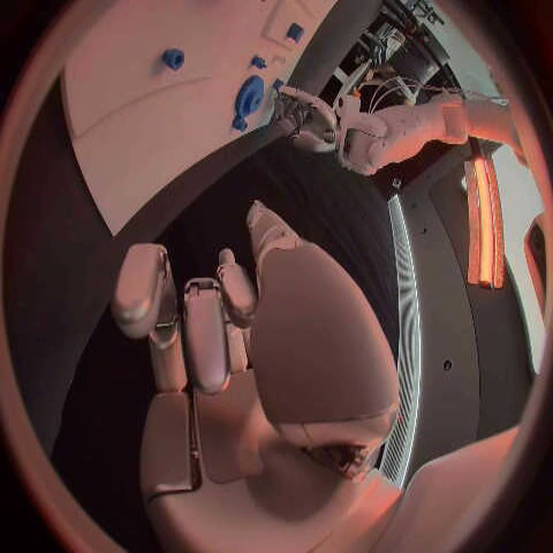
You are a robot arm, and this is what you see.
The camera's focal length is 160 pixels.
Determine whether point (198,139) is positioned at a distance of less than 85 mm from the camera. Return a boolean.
false
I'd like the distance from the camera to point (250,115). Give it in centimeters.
24.2 cm
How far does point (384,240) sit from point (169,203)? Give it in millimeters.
2102 mm
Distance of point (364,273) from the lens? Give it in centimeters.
120.9 cm
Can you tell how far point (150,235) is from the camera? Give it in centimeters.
20.8 cm
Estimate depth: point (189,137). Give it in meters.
0.157 m
